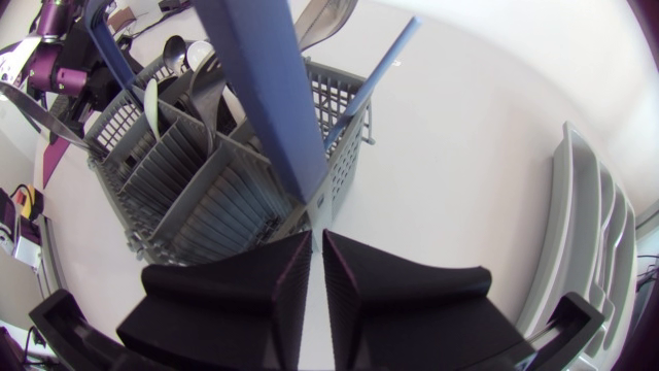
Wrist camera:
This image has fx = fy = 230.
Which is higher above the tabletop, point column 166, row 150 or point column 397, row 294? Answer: point column 397, row 294
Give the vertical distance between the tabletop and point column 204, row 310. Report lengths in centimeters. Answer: ~16.1 cm
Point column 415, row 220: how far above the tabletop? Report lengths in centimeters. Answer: ~0.0 cm
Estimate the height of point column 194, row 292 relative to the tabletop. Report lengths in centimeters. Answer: ~16.4 cm
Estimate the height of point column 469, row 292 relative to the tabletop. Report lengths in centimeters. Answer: ~15.8 cm
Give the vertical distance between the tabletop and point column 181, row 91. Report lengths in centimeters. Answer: ~9.9 cm
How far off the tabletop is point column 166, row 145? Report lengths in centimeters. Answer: ~10.3 cm
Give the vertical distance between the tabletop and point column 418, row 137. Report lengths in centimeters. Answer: ~0.0 cm
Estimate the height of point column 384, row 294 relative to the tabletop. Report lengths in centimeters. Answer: ~16.1 cm
